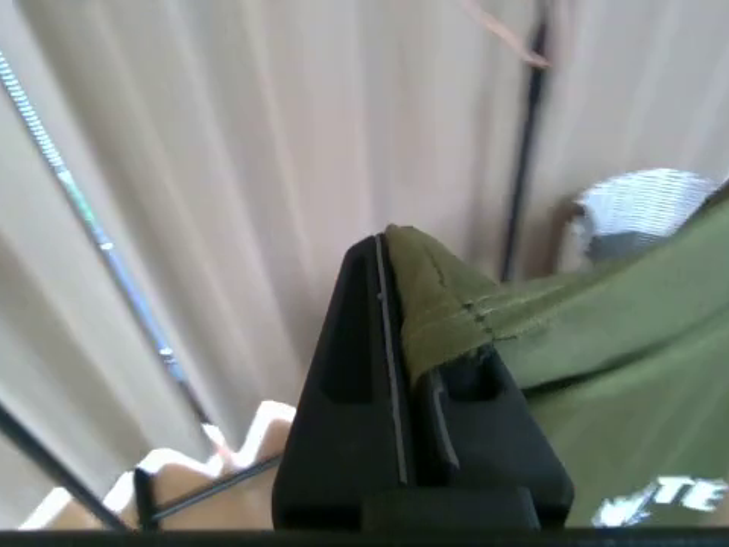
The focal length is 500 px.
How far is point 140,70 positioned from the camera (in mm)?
602

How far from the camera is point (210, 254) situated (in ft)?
2.664

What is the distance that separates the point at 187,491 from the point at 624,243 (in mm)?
1108

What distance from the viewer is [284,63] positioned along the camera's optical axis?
657mm

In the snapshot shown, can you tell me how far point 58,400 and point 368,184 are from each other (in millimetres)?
664

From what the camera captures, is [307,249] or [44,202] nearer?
[44,202]

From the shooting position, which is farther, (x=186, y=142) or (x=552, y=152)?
(x=552, y=152)

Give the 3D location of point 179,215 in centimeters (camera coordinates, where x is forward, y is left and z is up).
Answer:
(74.9, 28.1, 9.0)

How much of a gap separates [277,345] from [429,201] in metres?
0.416

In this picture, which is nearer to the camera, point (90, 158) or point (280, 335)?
point (90, 158)

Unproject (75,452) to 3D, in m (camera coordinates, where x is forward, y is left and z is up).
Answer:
(0.943, 0.561, -0.347)

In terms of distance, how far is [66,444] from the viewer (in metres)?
0.920

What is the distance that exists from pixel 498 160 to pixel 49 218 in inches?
29.29

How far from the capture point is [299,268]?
0.900 meters

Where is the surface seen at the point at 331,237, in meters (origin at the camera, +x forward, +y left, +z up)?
(0.888, 0.058, 0.065)

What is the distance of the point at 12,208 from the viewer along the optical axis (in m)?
0.639

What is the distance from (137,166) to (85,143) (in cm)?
8.8

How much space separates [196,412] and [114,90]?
0.657m

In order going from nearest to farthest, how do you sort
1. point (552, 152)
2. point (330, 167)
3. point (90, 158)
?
point (90, 158) < point (330, 167) < point (552, 152)

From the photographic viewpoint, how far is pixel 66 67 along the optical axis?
21.41 inches

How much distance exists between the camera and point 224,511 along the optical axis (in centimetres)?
102.4

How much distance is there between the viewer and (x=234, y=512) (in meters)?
1.021

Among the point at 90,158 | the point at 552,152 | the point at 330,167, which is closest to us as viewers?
the point at 90,158
